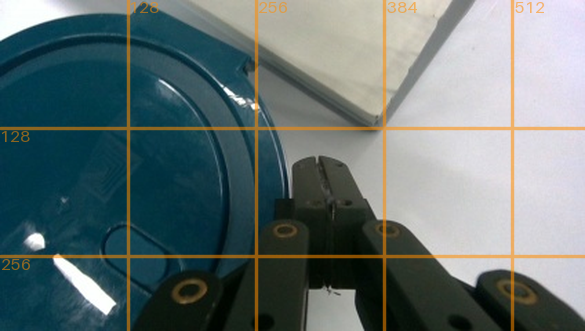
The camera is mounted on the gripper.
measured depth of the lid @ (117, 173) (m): 0.103
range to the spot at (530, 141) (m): 0.161
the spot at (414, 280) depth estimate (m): 0.055
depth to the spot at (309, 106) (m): 0.175
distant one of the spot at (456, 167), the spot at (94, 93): spot at (456, 167)
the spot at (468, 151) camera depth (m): 0.162
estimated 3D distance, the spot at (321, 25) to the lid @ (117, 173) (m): 0.131
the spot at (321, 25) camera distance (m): 0.169
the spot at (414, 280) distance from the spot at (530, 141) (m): 0.154
